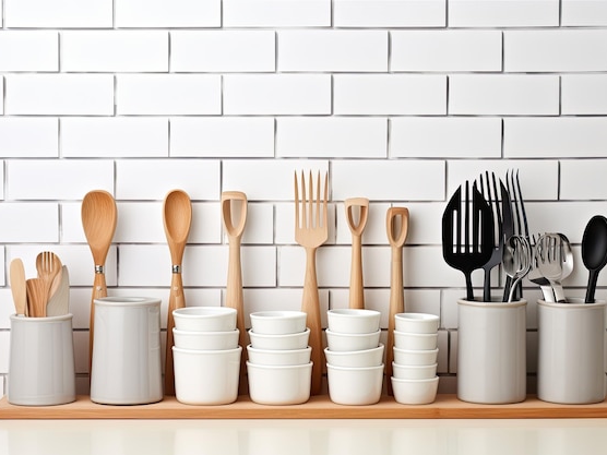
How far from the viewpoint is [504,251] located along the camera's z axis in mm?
1437

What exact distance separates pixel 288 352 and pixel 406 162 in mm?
410

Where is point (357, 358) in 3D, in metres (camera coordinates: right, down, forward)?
(0.09, 0.21, 1.36)

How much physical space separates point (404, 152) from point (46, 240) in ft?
2.18

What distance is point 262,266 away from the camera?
1503mm

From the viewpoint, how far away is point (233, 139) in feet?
4.92

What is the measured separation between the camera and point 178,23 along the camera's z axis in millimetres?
1499

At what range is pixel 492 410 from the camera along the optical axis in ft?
4.46

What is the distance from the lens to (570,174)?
4.93 ft

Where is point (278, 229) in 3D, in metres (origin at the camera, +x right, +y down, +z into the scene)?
(-0.04, 0.00, 1.50)

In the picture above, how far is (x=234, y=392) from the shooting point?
4.54 ft

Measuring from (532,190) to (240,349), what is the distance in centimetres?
60

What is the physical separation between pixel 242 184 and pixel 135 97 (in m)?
0.25

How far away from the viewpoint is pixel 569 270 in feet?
4.73

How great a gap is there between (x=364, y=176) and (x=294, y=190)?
13 cm

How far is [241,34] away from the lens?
1.50m

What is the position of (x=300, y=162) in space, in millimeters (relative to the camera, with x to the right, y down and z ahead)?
(-5, -118, 1502)

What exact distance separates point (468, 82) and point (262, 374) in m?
0.64
